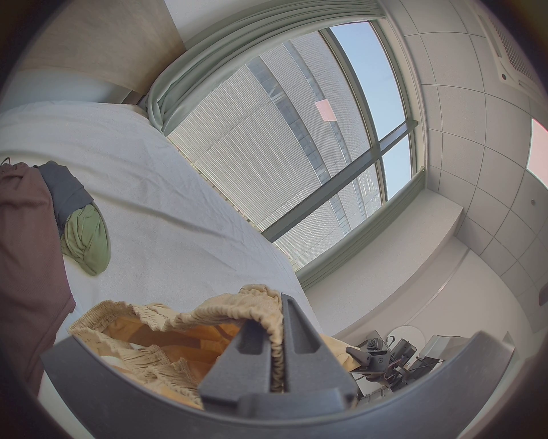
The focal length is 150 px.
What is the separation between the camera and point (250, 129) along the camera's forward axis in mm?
1064

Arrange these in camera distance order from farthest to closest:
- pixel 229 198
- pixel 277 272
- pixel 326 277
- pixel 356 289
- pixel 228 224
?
pixel 326 277
pixel 356 289
pixel 229 198
pixel 277 272
pixel 228 224

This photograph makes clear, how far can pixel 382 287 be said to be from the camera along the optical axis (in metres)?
1.543

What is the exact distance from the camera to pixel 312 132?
4.006ft

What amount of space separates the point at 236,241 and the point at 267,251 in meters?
0.432

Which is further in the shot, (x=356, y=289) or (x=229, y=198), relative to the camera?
(x=356, y=289)

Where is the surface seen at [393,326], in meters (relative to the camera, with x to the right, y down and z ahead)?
(1.891, 1.673, 1.592)

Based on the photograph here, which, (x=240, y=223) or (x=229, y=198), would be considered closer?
(x=240, y=223)

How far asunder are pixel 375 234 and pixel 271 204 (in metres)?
1.656

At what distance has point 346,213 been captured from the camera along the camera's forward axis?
69.20 inches

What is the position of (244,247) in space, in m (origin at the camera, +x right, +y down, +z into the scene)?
(-0.172, 0.162, 0.869)

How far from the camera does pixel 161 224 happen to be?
15.58 inches

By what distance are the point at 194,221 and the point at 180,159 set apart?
21.64 inches

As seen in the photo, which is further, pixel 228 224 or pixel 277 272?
pixel 277 272

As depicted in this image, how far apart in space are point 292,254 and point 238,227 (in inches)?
39.89

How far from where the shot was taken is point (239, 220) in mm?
1139

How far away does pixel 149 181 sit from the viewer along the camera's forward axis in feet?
1.450

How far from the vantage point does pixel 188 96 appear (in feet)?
2.243

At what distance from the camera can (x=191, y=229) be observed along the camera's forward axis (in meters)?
0.525

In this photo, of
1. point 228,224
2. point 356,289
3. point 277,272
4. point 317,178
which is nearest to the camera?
point 228,224

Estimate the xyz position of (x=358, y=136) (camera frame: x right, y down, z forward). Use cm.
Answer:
(94.0, -92.0, 136.4)

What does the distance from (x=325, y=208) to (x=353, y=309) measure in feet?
4.490

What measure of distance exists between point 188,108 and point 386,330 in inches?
139.10
